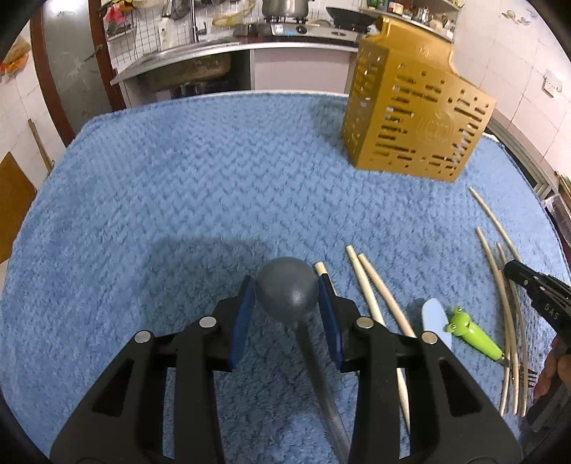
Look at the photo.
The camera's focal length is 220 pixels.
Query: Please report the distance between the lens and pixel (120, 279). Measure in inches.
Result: It's roughly 5.4 inches from the lens.
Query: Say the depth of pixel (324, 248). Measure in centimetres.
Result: Somewhere near 16.3 centimetres.
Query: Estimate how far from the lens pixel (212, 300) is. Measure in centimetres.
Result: 13.6 centimetres, roughly.
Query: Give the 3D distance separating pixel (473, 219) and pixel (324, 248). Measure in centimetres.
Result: Looks like 19.9 centimetres.
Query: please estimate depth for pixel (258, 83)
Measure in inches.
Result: 35.0 inches or so.
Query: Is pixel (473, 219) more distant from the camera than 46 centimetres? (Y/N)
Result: N.
